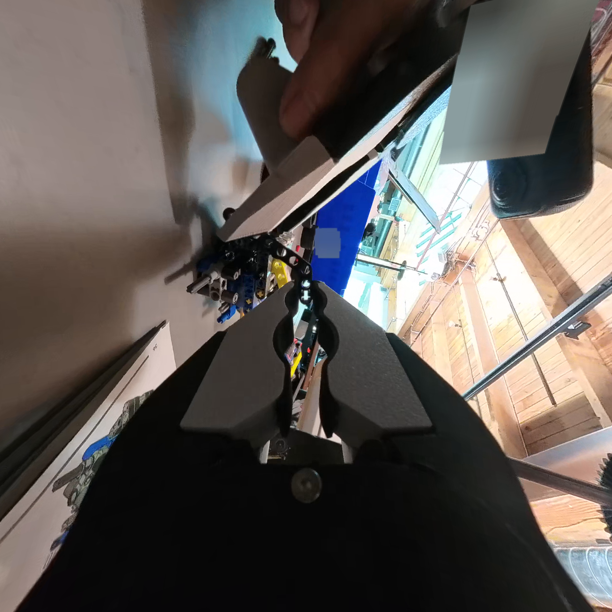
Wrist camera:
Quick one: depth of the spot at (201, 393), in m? Around 0.072 m
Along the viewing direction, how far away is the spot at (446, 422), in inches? Around 2.6 in
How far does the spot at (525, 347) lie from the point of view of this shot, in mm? Around 2890 mm
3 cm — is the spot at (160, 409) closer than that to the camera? No
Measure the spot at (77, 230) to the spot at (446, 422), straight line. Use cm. Around 12.1 cm
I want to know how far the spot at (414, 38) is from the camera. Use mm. Around 90 mm
